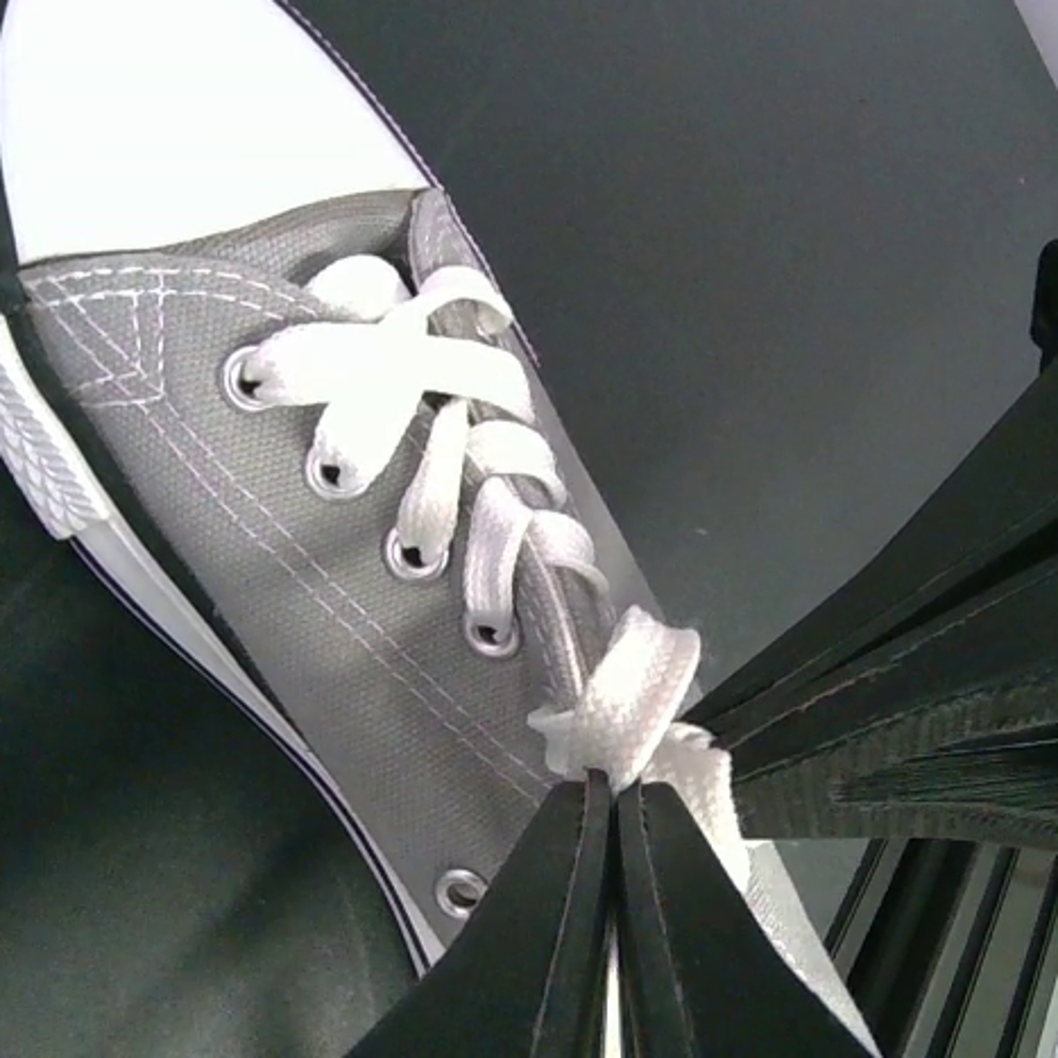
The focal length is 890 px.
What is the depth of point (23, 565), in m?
0.138
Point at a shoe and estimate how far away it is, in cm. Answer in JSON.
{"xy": [236, 350], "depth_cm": 12.1}
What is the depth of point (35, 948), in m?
0.128
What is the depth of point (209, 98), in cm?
13.1
